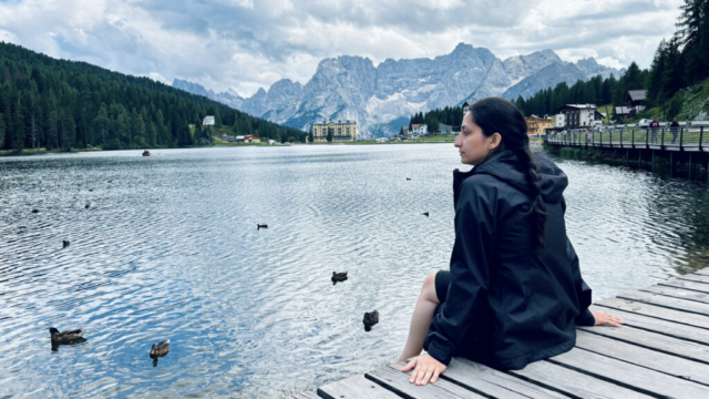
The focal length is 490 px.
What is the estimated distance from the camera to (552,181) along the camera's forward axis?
4.48 m

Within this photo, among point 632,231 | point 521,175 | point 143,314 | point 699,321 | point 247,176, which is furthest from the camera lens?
point 247,176

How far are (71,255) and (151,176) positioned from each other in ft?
160

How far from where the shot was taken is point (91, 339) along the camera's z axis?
12086mm

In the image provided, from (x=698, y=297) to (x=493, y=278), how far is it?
4752 mm

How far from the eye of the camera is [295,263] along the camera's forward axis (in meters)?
19.1

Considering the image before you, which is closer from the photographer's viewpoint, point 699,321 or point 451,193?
point 699,321

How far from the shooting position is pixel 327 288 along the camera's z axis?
15.6 meters

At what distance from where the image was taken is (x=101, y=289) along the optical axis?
53.0ft

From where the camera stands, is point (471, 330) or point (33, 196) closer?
point (471, 330)

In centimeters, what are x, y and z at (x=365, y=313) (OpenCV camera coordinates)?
(27, 295, 1280)

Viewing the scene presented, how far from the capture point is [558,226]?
4.55 metres

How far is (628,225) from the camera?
23.8 metres

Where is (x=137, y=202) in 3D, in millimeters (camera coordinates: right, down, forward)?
(-17568, 225, 39938)

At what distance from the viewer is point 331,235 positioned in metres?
24.5

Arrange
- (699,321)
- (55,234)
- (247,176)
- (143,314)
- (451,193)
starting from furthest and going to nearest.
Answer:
(247,176) → (451,193) → (55,234) → (143,314) → (699,321)

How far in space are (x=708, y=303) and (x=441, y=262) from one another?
1161 cm

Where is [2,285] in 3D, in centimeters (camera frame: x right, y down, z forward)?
(-1198, 292, 1677)

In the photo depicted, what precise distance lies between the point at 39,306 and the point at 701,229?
25465 mm

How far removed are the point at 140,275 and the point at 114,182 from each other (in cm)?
4668

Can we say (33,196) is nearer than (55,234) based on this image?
No

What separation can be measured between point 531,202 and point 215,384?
786cm

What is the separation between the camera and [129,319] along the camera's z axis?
13.4m
